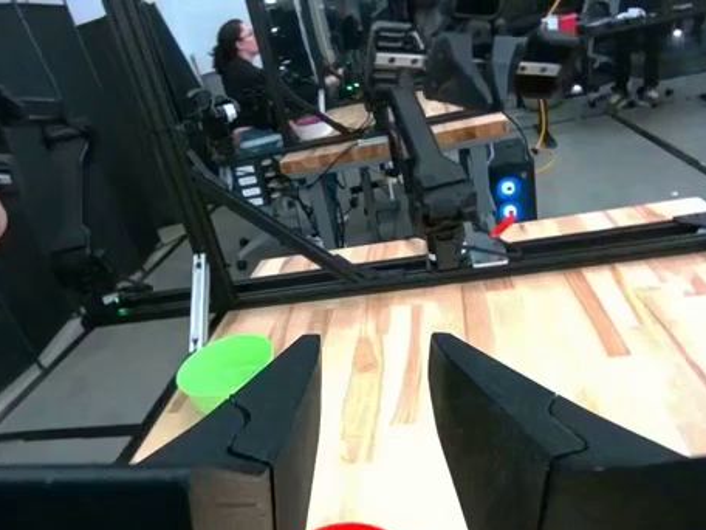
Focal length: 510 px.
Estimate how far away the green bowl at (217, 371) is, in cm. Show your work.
Real span ≈ 11.2 cm
Opposite edges: (187, 394), (260, 336)
Apparent span = √((260 - 187)² + (394 - 336)²) = 93 px
Depth = focal length · real span / apparent span = 510 · 11.2 / 93 = 61.4 cm
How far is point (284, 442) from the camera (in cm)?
6.4
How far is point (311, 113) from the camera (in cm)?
202.1
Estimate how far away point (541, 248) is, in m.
0.76
